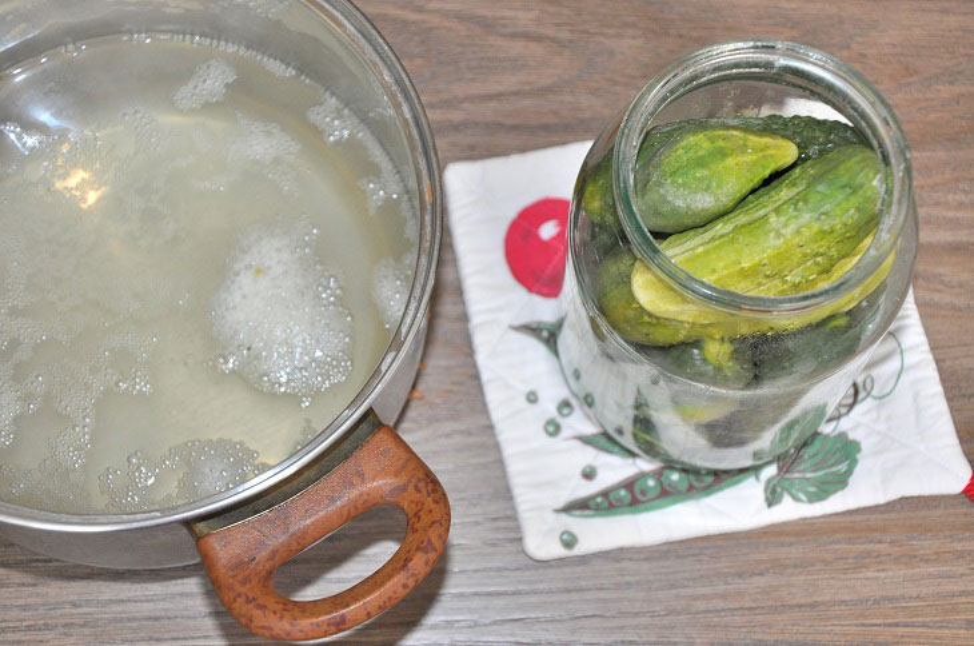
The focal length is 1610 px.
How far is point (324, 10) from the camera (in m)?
0.605
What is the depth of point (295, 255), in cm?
62.8
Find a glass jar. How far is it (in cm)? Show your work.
Position in the image: (726, 334)
Edge pixels: (666, 458), (802, 46)
Size in the image = √((802 - 666)² + (458 - 46)²) = 434 px
Real size ≈ 14.7 cm
Distance = focal length × real size / size in the image = 1610 × 14.7 / 434 = 54.5 cm
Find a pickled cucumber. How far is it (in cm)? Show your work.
Position in the image: (774, 235)
Edge pixels: (641, 304), (883, 176)
Size in the image = √((883 - 641)² + (304 - 176)²) = 274 px
Real size ≈ 8.8 cm
Distance = focal length × real size / size in the image = 1610 × 8.8 / 274 = 51.7 cm
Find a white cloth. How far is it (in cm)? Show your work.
Position in the image: (585, 470)
Edge pixels: (468, 314), (957, 490)
Size in the image = √((957 - 468)² + (490 - 314)²) = 520 px
Real size ≈ 20.4 cm
Distance = focal length × real size / size in the image = 1610 × 20.4 / 520 = 63.2 cm
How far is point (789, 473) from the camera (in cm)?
62.5
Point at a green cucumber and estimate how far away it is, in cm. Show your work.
Position in the image: (658, 136)
Edge pixels: (581, 187), (850, 126)
Size in the image = √((850 - 581)² + (187 - 126)²) = 276 px
Real size ≈ 9.2 cm
Distance = focal length × real size / size in the image = 1610 × 9.2 / 276 = 53.7 cm
